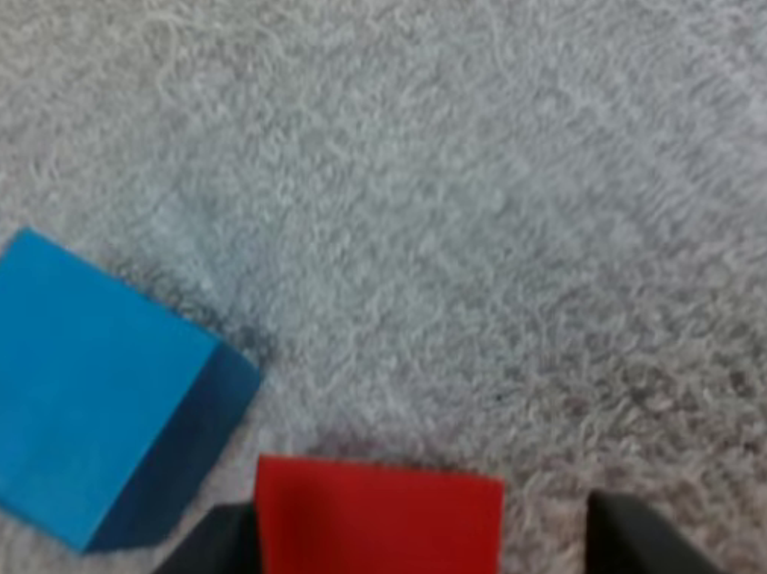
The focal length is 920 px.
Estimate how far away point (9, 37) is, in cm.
19.5
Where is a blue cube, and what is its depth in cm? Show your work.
Pixel: (78, 402)
Edges: (7, 511), (143, 297)
Size in the image = √((143 - 7)² + (511 - 297)²) = 254 px
Physical size ≈ 3.8 cm
Depth = focal length · physical size / size in the image = 920 · 3.8 / 254 = 13.8 cm
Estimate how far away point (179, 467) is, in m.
0.157
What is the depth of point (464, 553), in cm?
13.4
